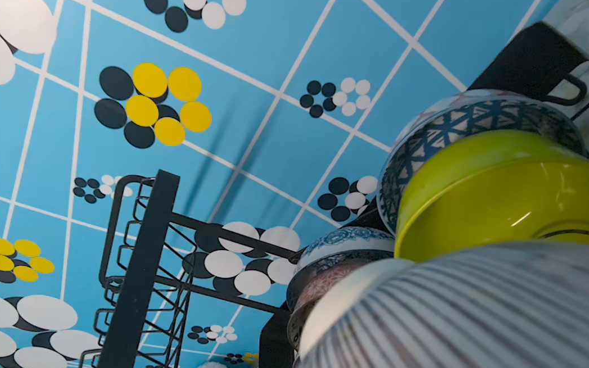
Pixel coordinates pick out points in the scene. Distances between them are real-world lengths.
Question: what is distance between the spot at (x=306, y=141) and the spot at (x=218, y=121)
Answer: 97 millimetres or so.

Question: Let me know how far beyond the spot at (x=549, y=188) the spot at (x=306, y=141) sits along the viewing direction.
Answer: 216 millimetres behind.

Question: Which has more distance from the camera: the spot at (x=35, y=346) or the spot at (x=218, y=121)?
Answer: The spot at (x=35, y=346), by depth.

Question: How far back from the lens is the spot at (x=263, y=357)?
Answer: The camera is 460 millimetres from the spot at (x=263, y=357).

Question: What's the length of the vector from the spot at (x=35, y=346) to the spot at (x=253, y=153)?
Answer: ~557 millimetres

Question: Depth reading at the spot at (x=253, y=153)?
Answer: That's 427 millimetres.

